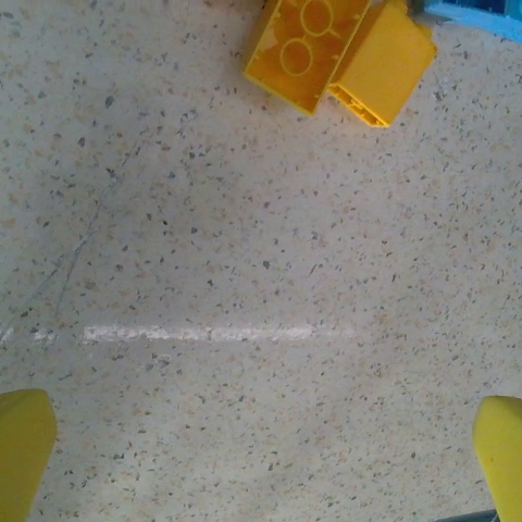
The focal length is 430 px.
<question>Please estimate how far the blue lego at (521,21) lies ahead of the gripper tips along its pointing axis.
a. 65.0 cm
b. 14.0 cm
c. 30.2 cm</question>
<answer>b</answer>
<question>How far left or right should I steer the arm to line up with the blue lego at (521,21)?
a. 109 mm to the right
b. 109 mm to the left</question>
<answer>a</answer>
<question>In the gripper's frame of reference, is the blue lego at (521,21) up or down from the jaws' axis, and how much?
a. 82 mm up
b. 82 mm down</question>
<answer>a</answer>
